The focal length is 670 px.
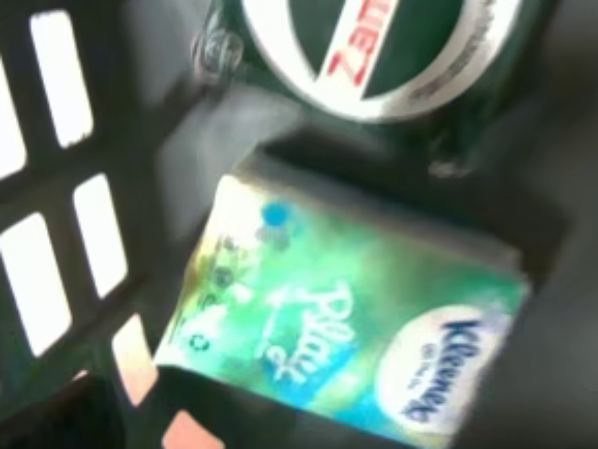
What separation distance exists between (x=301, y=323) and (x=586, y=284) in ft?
0.25

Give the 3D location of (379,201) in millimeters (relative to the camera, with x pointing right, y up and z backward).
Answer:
(20, 6, -164)

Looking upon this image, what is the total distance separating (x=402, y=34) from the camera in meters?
0.13

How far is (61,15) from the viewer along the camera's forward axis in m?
0.15

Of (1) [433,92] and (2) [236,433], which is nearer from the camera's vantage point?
(1) [433,92]

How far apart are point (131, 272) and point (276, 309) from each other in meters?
0.04

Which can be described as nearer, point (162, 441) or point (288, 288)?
point (288, 288)

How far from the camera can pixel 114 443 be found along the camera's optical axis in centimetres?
10.4

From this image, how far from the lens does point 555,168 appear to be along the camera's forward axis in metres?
0.16

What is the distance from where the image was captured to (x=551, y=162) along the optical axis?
0.16m

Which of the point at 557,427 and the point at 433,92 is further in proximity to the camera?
the point at 557,427

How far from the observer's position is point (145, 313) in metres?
0.18

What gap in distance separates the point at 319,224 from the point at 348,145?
0.091ft

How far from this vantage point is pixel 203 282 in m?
0.16

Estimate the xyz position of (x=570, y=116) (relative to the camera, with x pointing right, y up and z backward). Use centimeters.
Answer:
(6.6, 2.6, -15.5)

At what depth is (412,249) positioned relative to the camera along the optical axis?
151mm

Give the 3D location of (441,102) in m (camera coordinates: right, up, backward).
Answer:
(0.030, 0.026, -0.137)

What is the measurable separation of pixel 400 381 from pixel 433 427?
0.052 feet

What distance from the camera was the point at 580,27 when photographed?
0.15 m

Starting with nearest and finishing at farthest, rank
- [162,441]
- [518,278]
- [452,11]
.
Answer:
[452,11]
[518,278]
[162,441]

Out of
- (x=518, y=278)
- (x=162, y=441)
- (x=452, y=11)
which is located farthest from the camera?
(x=162, y=441)
